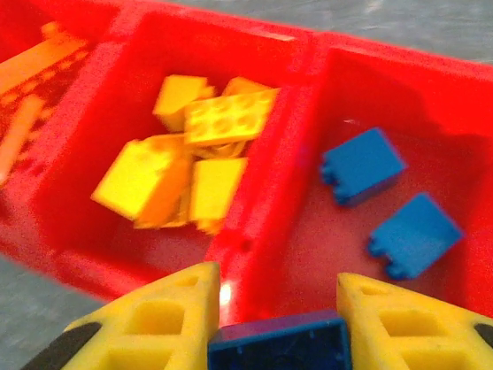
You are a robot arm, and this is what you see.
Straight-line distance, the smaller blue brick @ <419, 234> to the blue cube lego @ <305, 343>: 5.3 inches.
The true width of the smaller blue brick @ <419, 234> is 1.6 inches.
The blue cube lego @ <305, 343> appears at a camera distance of 2.8 inches.
